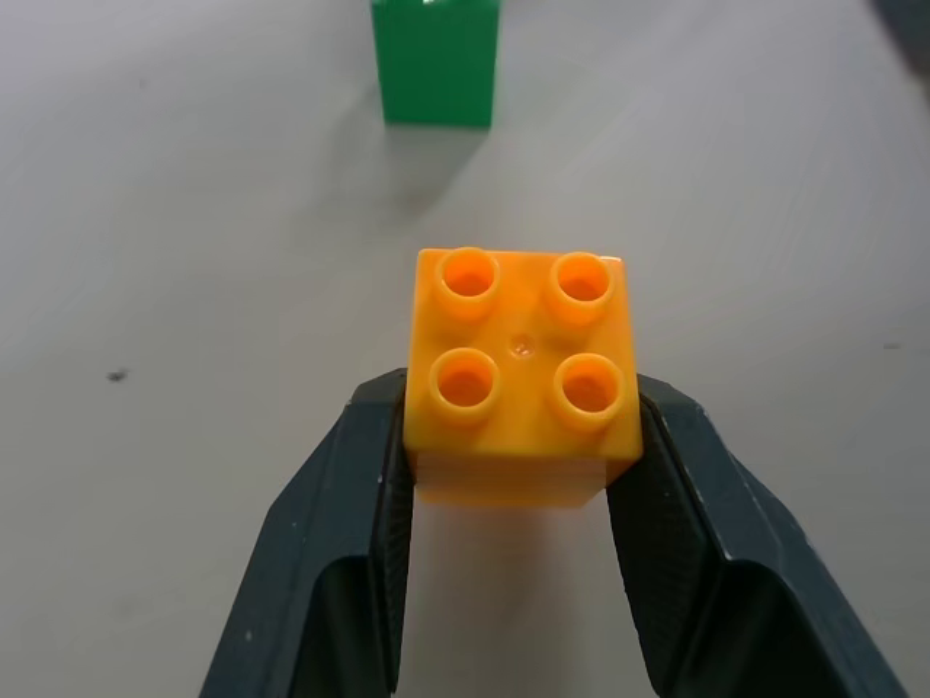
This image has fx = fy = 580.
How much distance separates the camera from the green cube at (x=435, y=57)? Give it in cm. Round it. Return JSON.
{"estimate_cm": 16}
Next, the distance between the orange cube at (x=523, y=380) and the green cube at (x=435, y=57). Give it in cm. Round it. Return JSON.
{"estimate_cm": 12}
